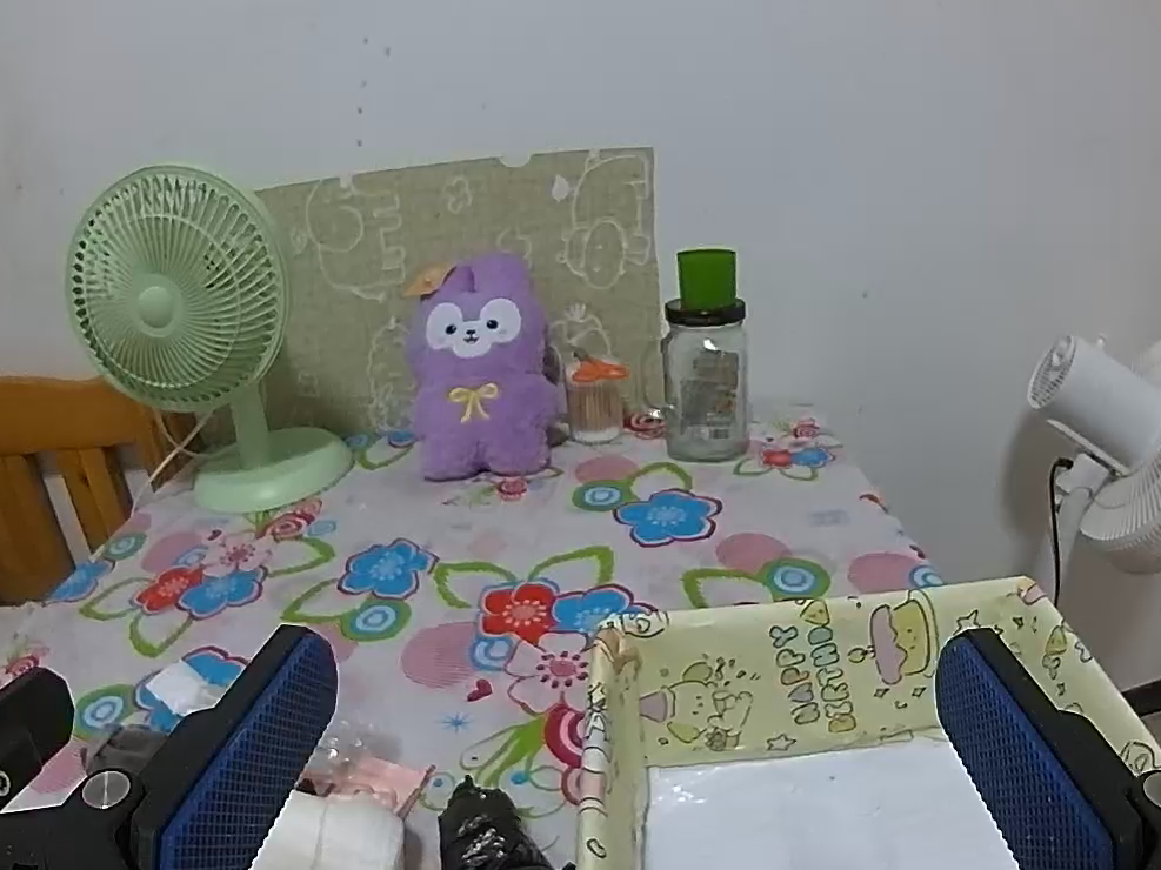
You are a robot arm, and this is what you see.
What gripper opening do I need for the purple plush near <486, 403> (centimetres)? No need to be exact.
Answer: About 12 centimetres across.
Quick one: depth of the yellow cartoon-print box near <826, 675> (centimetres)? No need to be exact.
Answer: Looks like 30 centimetres.
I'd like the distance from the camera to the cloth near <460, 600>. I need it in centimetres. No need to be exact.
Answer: 48 centimetres from the camera.
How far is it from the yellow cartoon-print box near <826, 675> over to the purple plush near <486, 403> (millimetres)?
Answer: About 431 millimetres, straight-line.
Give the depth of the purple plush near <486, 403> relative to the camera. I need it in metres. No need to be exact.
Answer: 0.65 metres or so.
